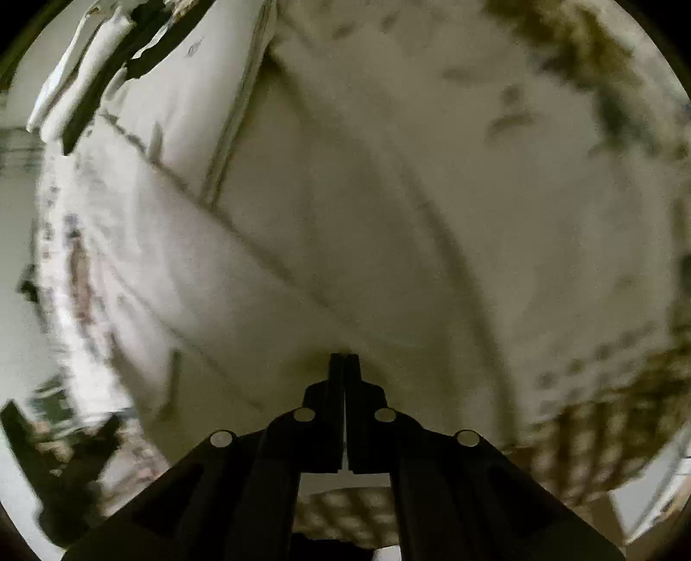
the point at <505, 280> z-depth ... 9.9 cm.
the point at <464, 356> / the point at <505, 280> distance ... 3.9 cm.
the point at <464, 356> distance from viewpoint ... 11.3 cm.
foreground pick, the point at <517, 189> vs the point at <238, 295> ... The point at <517, 189>.
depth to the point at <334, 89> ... 10.2 cm.
